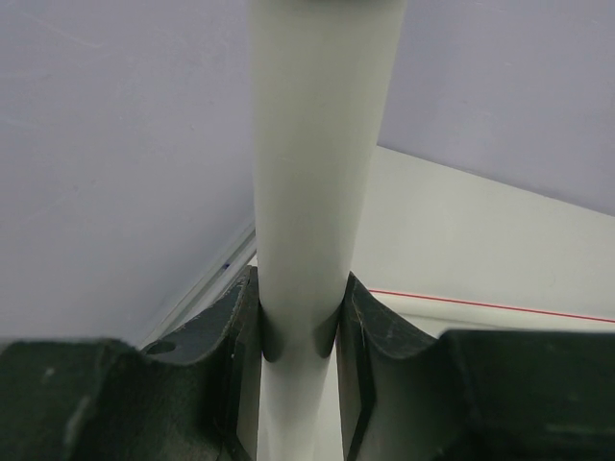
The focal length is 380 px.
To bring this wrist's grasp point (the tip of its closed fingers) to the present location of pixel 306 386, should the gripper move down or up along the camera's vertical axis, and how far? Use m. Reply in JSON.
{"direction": "down", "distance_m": 0.037}

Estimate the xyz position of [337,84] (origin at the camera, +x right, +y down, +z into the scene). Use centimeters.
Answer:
(0.5, -2.6, 6.5)

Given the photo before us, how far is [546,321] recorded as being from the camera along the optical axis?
41.4cm

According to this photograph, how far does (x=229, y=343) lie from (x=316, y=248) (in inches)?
1.15

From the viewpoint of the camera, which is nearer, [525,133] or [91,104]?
[91,104]

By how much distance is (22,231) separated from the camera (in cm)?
26.0

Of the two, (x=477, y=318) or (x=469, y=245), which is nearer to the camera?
(x=477, y=318)

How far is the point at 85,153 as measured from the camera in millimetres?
282

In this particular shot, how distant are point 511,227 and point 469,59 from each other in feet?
0.78

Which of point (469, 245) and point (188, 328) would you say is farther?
point (469, 245)

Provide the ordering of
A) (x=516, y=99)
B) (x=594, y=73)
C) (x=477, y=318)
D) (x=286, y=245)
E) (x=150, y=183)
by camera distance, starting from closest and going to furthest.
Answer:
(x=286, y=245) → (x=150, y=183) → (x=477, y=318) → (x=594, y=73) → (x=516, y=99)

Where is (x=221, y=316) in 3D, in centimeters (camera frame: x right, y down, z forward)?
(-2.1, 2.0, 9.1)

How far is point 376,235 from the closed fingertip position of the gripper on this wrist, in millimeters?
365

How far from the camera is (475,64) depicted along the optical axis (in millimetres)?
510

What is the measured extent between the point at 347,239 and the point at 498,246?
1.535 feet

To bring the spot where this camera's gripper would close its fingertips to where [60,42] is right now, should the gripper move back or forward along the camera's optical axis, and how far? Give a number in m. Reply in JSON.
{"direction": "forward", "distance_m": 0.090}

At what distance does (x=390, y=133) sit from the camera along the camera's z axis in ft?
2.08

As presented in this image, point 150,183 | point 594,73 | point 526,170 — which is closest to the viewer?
point 150,183

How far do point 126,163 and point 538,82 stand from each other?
0.51 metres

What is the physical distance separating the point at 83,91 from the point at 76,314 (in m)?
0.19

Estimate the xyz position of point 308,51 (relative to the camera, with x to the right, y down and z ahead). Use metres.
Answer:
(0.000, -0.030, 0.061)

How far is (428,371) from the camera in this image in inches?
1.30

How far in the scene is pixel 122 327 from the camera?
39.0cm

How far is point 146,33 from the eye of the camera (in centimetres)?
29.2

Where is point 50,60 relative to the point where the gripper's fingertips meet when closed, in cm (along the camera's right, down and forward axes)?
(-16.1, -12.7, 8.8)

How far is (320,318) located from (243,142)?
412mm

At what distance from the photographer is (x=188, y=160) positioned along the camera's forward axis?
393mm
